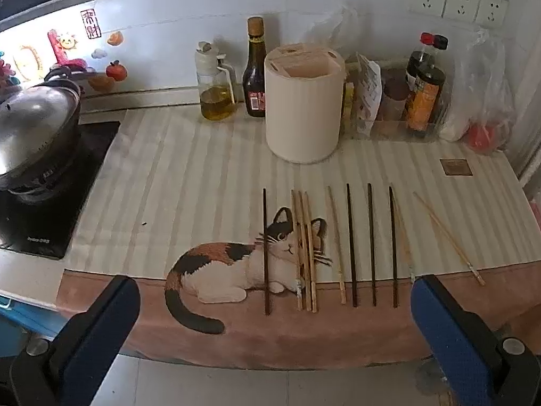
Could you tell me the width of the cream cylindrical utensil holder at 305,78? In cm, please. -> Somewhere near 14.0 centimetres.
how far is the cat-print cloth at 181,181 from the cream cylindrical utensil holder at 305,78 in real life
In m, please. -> 0.321 metres
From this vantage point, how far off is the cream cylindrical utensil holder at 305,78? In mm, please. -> Somewhere near 520 millimetres.
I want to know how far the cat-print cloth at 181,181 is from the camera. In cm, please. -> Roughly 64.8 centimetres from the viewpoint.
